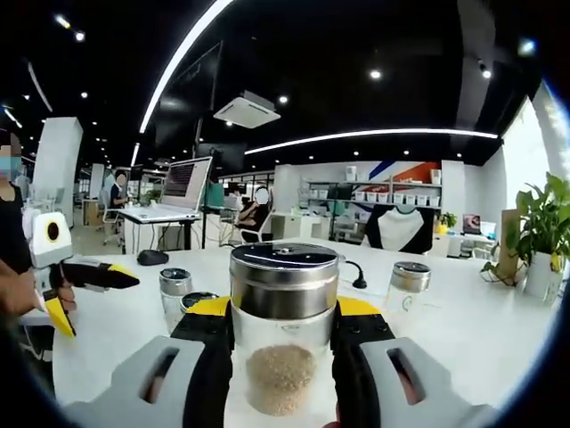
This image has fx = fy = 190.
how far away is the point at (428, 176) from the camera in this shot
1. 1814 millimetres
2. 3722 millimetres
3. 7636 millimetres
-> 2
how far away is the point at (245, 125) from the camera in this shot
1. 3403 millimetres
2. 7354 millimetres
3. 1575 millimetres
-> 1
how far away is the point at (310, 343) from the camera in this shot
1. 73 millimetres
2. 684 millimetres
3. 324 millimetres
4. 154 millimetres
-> 1
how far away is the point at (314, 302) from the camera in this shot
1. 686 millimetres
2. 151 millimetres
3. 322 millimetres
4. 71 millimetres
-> 4
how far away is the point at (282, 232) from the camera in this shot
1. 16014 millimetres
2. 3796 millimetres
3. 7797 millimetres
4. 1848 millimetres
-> 2
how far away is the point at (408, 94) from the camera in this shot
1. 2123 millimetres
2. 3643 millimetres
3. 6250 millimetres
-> 1
